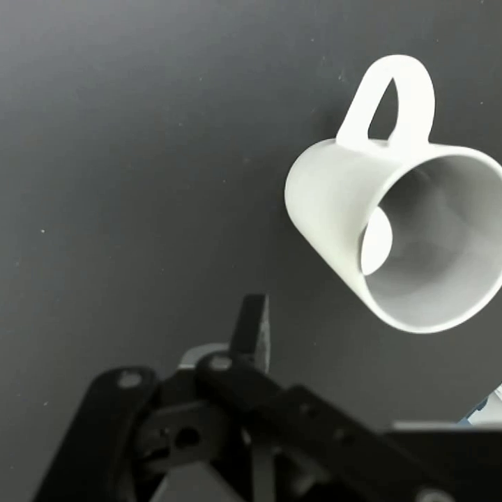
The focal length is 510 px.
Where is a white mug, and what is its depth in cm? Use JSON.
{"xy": [401, 203], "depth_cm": 31.8}
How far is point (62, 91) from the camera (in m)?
0.27
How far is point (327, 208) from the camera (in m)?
0.25
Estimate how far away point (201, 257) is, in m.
0.32
